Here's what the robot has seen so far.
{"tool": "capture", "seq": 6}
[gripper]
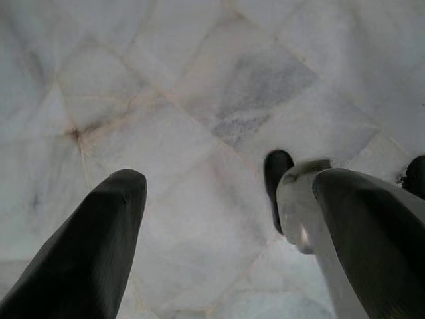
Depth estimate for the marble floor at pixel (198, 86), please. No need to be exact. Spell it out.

Sixty-two centimetres

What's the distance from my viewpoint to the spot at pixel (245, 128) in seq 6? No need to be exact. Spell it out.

Sixty-two centimetres

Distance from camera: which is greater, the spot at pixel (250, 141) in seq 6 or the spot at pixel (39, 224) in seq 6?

The spot at pixel (39, 224) in seq 6

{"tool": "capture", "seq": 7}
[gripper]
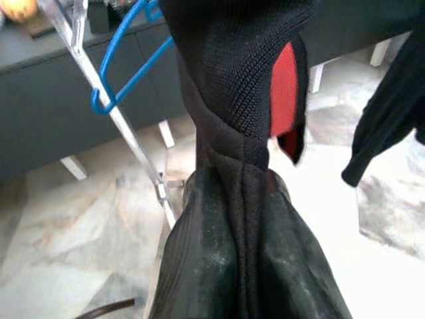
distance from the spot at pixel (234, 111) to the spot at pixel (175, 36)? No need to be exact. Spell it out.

Three centimetres

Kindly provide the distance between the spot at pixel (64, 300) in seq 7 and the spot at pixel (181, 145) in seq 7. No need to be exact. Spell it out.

Sixty-five centimetres

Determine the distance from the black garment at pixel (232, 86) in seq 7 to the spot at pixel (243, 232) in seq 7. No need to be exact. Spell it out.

Three centimetres

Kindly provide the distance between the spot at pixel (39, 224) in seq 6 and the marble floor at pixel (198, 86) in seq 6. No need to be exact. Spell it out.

Fifty-seven centimetres

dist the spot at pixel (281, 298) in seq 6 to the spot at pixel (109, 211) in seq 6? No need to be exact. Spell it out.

Sixty-eight centimetres

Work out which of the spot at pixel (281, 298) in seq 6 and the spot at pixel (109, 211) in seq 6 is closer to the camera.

The spot at pixel (109, 211) in seq 6

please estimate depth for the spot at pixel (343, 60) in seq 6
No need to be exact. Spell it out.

Fifty-eight centimetres

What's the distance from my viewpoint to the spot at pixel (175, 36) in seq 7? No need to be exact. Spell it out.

Eight centimetres

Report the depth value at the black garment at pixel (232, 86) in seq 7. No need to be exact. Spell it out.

Seven centimetres

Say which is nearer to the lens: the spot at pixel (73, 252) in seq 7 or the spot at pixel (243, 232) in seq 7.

The spot at pixel (243, 232) in seq 7

